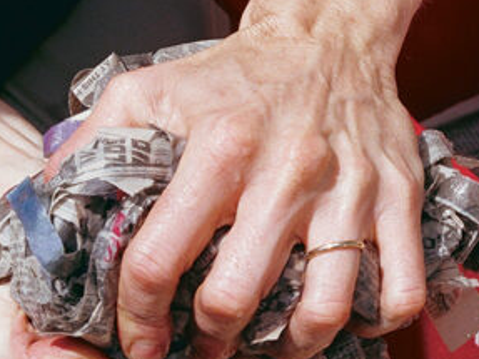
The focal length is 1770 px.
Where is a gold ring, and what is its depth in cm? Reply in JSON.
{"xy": [337, 246], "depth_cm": 58.8}
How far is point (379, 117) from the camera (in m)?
0.630
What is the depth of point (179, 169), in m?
0.586
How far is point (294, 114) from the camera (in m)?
0.605
